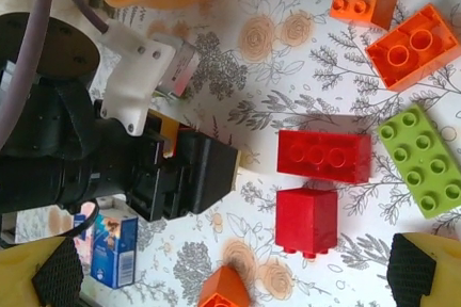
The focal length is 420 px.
- Consider two statements: the red block at (335, 157) is to the right of the light green lego at (439, 187), and the red block at (335, 157) is to the left of the light green lego at (439, 187). Which statement holds, the first claim or the second claim?
- the second claim
- Relative to the light green lego at (439, 187), is a leftward gripper move in the camera view a move toward or away from it?
- away from
